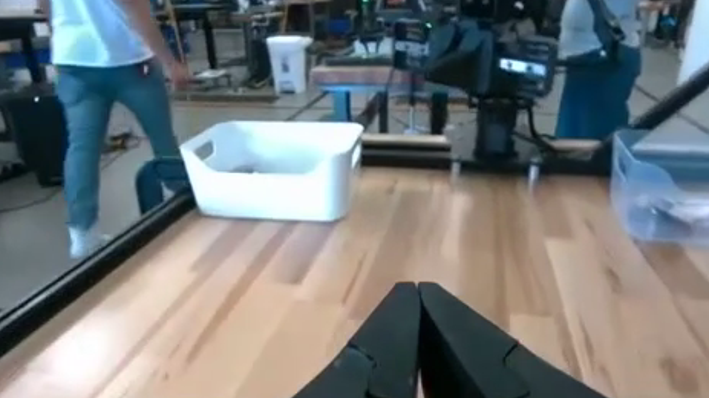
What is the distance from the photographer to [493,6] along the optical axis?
497mm

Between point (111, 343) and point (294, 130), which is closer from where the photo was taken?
point (111, 343)

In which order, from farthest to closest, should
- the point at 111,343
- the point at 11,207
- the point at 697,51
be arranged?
the point at 697,51 > the point at 11,207 > the point at 111,343

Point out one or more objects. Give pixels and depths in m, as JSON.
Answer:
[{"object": "white tub", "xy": [265, 189], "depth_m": 0.553}]

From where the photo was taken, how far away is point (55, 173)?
340.9 cm

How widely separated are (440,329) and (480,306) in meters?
0.335

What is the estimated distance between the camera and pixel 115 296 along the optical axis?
17.04 inches

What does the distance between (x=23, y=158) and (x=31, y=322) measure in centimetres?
353.3

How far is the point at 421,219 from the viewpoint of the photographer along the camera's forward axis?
21.97 inches

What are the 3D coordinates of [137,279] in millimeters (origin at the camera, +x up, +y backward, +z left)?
(-74, -457, 198)

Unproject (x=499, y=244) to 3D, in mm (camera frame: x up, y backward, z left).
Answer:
(-46, -495, -147)

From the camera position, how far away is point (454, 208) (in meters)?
0.583

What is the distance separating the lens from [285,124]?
26.01 inches

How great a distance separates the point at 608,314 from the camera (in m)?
0.377

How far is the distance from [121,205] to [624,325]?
2995 mm

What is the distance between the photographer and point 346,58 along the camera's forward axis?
1894 mm

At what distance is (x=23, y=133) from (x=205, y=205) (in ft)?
11.047

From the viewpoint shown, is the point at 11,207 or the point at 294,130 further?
the point at 11,207
